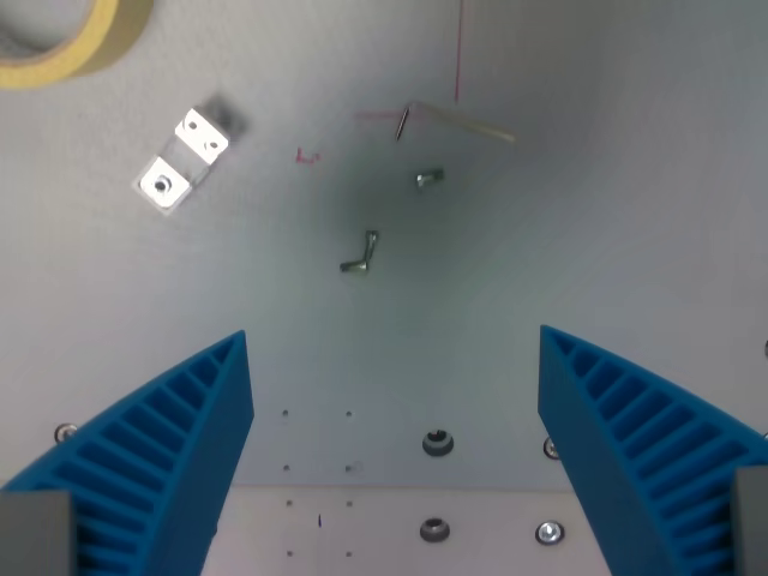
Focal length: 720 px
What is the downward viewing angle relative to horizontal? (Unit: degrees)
~71°
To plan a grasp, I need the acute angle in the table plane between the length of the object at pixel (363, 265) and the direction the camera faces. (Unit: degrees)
~39°
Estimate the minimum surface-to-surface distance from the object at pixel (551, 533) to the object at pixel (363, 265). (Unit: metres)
~0.188 m
